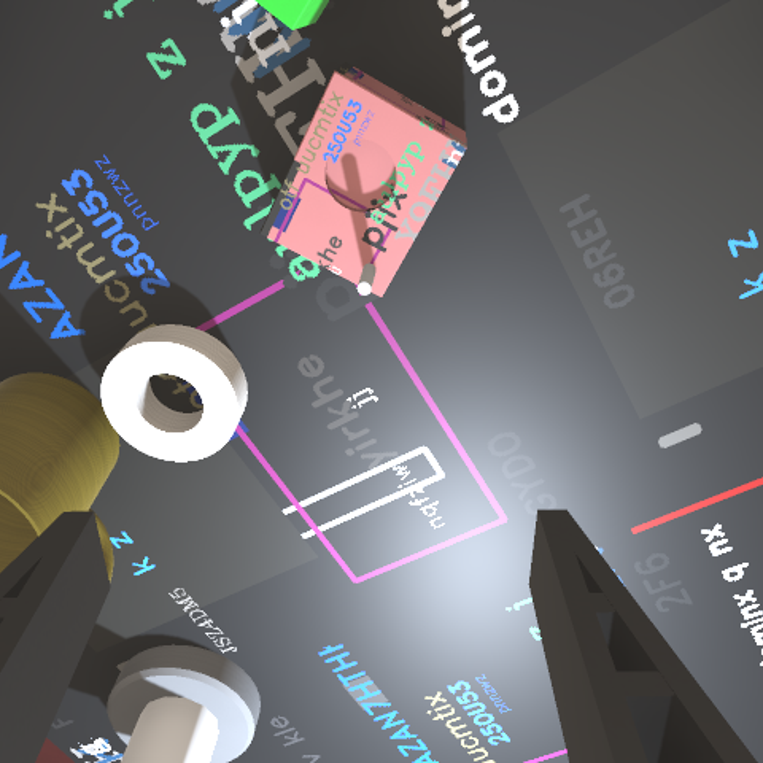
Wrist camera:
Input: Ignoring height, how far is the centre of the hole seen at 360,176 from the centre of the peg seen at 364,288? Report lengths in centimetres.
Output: ~3.7 centimeters.
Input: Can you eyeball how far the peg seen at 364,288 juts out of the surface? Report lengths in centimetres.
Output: ~2.1 centimeters.
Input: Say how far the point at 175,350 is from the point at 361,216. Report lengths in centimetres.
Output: ~11.0 centimeters.
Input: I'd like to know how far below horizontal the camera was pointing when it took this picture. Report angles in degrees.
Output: ~62 deg.
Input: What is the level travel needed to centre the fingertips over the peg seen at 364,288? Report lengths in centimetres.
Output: ~2.9 centimeters.
